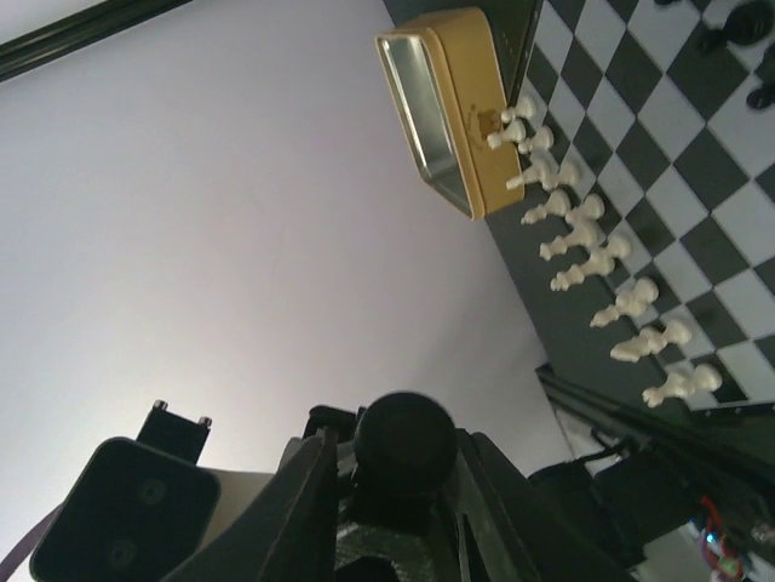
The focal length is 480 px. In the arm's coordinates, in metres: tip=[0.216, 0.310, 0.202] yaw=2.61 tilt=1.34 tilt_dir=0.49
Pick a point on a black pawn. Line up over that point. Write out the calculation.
Black pawn: at (748, 23)
Spot straight below the gripper: (396, 457)
Gap right in the picture: about -0.073 m (measured in the arm's xy plane; from this camera angle, the point appears right of the landing spot)
Gap up in the picture: about -0.054 m (measured in the arm's xy plane; from this camera angle, the point appears above the landing spot)
Picture right, in the arm's axes = (cos(yaw), sin(yaw)) = (cos(2.61), sin(2.61)) = (-0.862, 0.507)
Picture up, in the arm's axes = (-sin(yaw), cos(yaw)) = (-0.507, -0.862)
Move = gap right * picture right + gap up * picture up = -0.073 * (-0.862, 0.507) + (-0.054) * (-0.507, -0.862) = (0.090, 0.010) m
Target = tip + move = (0.216, 0.310) + (0.090, 0.010) = (0.306, 0.320) m
Distance to move = sqrt(0.090^2 + 0.010^2) = 0.091 m
Already lined up (within 0.02 m)? 0.091 >= 0.02, so no
